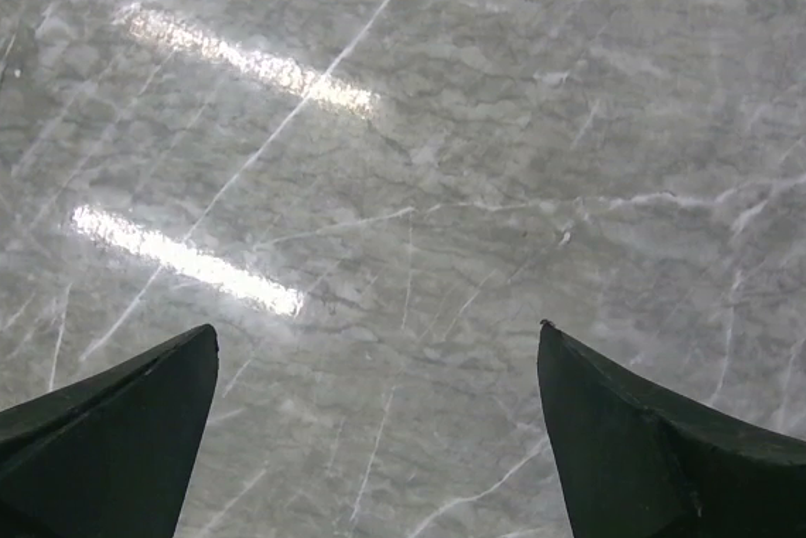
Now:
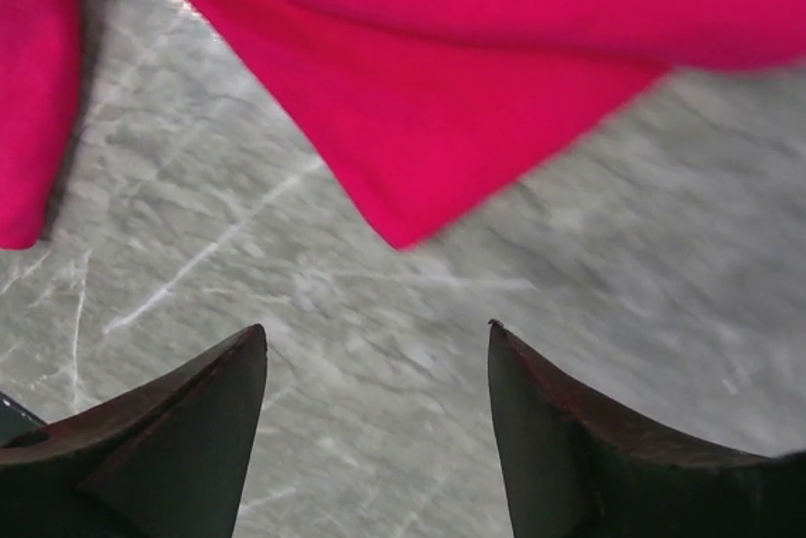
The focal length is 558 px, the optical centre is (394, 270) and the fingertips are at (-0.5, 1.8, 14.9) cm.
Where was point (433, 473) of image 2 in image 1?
[380, 403]
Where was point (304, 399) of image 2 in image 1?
[263, 366]
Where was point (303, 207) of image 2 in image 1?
[245, 195]
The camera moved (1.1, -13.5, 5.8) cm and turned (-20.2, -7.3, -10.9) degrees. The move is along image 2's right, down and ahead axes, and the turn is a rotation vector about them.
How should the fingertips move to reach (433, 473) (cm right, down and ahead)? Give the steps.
Same point in image 1: (380, 403)
Lens distortion: small
Corrected for the turn = (380, 403) rotated by (20.2, 7.3, 10.9) degrees = (445, 206)
Parallax in y = 206 - 473 = -267 px
Pixels from centre = 206 - 270 = -64 px
Depth = (focal length * move down - pixels from centre * move ahead) / parallax = (558 * (-13.5) - (-64) * 5.8) / (-267) = (-7533 - (-371.2)) / (-267) = -7161.8 / (-267) = 26.8 cm
Right of the camera = (x - centre x) * depth / focal length = (433 - 394) * 26.8 / 558 = 1.9 cm
Down from the camera = (y - centre y) * depth / focal length = (473 - 270) * 26.8 / 558 = 9.7 cm
Offset = (right, down, depth) - fingertips = (1.9, 9.7, 26.8) - (-0.5, 1.8, 14.9) = (2.4, 7.9, 11.9) cm
Would the fingertips close on that exact spot? no
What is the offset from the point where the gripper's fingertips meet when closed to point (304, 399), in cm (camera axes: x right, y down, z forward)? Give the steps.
Same point in image 1: (263, 366)
Lens distortion: small
Corrected for the turn = (263, 366) rotated by (20.2, 7.3, 10.9) degrees = (339, 149)
Parallax in y = 149 - 399 = -250 px
Pixels from centre = 149 - 270 = -121 px
Depth = (focal length * move down - pixels from centre * move ahead) / parallax = (558 * (-13.5) - (-121) * 5.8) / (-250) = (-7533 - (-701.8)) / (-250) = -6831.2 / (-250) = 27.3 cm
Right of the camera = (x - centre x) * depth / focal length = (304 - 394) * 27.3 / 558 = -4.4 cm
Down from the camera = (y - centre y) * depth / focal length = (399 - 270) * 27.3 / 558 = 6.3 cm
Offset = (right, down, depth) - fingertips = (-4.4, 6.3, 27.3) - (-0.5, 1.8, 14.9) = (-3.9, 4.5, 12.4) cm
Would the fingertips close on that exact spot? no
